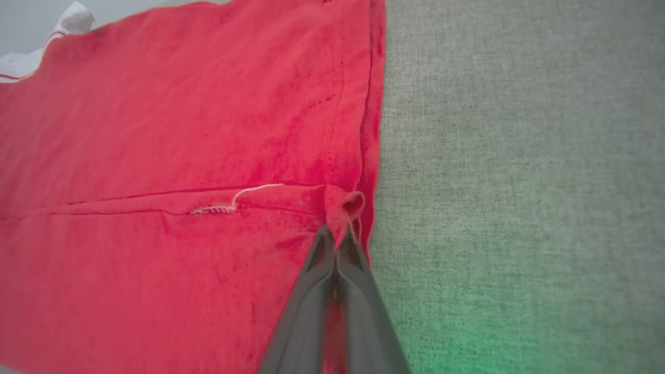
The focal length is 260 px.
The grey fabric tabletop at pixel <519, 156> is how far from the camera in centimetres? Digits only.
=> 9.3
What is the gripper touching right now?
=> The edge of a red cloth
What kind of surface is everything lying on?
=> A grey, woven-looking fabric surface
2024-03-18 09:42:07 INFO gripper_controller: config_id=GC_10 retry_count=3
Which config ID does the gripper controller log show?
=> The log shows the config ID GC_10.
What's the distance from my viewpoint to point <537, 222> in centimetres? Digits only.
=> 8.6
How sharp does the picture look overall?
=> Somewhat soft and hazy
